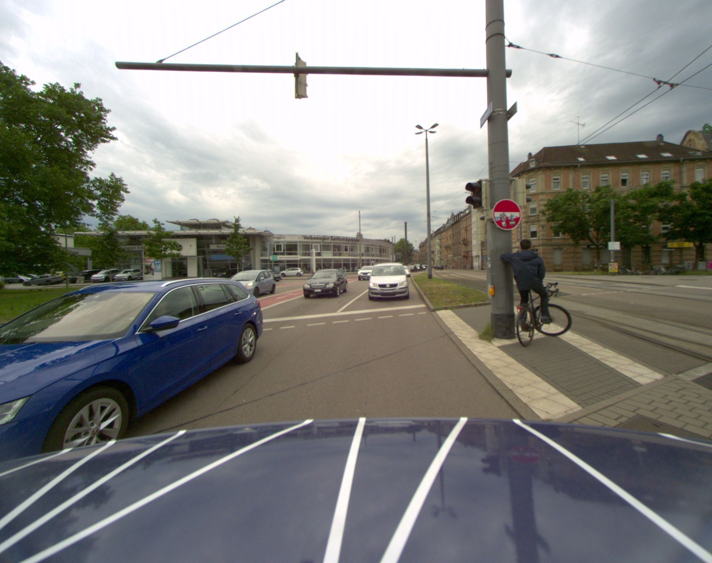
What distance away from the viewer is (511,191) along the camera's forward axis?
49425 millimetres

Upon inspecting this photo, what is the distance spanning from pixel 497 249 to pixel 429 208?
36.1m

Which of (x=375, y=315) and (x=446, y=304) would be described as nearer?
(x=375, y=315)

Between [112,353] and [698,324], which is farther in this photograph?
[698,324]

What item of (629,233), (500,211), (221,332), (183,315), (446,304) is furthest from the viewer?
(629,233)

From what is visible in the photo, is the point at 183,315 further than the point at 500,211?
No

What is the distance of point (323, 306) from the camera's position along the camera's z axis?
12.7 meters

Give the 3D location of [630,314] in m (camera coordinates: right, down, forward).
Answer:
(8.34, 0.99, 8.96)

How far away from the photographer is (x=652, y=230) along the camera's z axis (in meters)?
41.0

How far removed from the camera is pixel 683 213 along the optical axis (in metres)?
32.9

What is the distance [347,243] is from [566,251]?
37.0 m

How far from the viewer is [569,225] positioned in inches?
1340

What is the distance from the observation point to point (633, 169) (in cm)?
4092

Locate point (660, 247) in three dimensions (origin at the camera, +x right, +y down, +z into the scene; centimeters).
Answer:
(4290, -488, 4106)

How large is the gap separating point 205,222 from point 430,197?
4379 cm

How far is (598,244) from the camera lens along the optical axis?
3570 centimetres

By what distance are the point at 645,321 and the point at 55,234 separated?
130 feet

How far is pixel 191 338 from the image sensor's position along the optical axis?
3701mm

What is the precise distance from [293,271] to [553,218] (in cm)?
3835

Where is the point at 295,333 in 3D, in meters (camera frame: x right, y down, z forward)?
(-1.54, 1.32, 7.80)

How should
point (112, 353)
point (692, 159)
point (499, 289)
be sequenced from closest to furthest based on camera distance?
1. point (112, 353)
2. point (499, 289)
3. point (692, 159)

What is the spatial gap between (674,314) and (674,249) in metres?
47.8

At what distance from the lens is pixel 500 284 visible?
21236 mm
